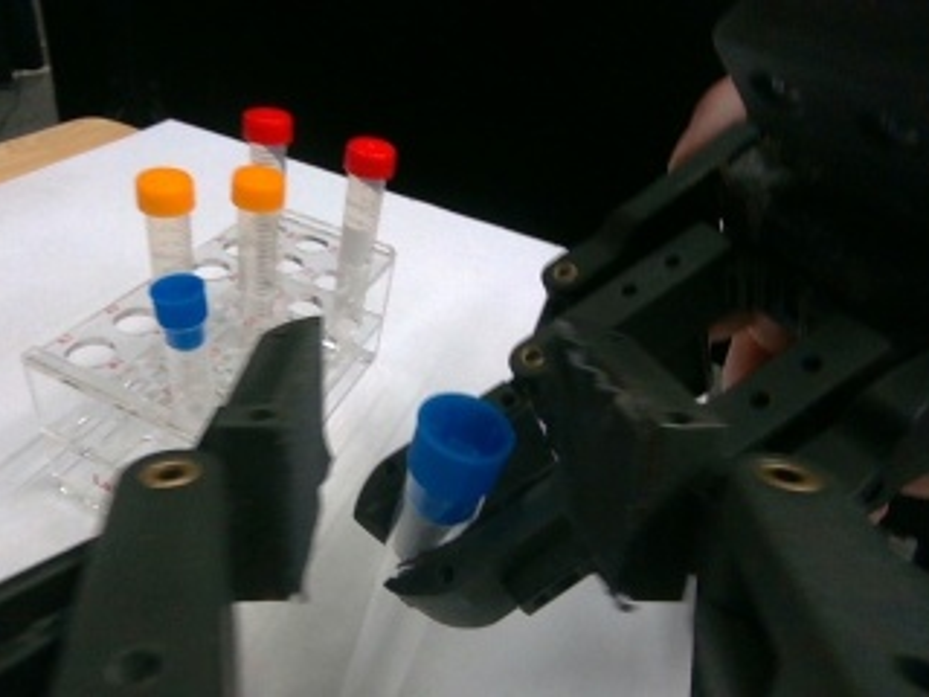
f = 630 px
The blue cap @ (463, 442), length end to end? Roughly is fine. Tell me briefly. I'd say 22 mm.
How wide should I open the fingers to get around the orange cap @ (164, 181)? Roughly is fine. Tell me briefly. Around 19 mm across.
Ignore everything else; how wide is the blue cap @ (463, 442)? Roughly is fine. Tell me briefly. Just about 14 mm.
